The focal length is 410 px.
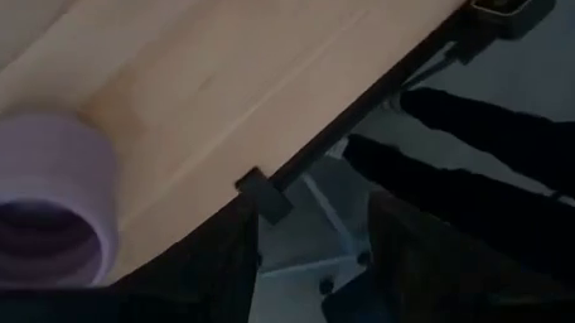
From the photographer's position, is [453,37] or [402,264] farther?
[453,37]

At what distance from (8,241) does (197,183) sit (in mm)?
141

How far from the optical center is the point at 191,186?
0.34 m

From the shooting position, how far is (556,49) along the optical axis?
1562mm

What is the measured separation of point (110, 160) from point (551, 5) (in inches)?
14.21

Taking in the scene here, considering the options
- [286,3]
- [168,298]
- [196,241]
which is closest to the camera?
[168,298]

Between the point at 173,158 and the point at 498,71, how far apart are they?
1499 mm

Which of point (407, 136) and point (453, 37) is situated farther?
point (407, 136)

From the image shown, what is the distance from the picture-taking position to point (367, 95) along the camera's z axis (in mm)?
356

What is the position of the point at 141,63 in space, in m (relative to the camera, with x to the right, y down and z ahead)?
(-0.100, -0.067, 0.276)

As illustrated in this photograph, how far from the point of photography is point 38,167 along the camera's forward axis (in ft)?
0.70

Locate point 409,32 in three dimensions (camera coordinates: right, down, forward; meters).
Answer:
(0.104, -0.111, 0.345)

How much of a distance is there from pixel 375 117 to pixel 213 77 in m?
1.10

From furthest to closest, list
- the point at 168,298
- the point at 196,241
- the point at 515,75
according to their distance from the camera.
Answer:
the point at 515,75, the point at 196,241, the point at 168,298

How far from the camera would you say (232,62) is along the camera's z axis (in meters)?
0.30

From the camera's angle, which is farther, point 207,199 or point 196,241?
point 207,199

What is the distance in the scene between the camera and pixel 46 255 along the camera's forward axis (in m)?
0.23

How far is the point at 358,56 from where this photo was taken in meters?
0.34

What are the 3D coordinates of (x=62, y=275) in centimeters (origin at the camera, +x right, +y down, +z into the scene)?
(-12.2, 6.2, 22.2)

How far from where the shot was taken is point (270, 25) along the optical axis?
29.7 cm

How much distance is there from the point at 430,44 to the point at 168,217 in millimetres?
268

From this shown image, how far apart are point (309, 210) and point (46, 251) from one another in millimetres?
1185

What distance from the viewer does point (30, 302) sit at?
0.04 meters
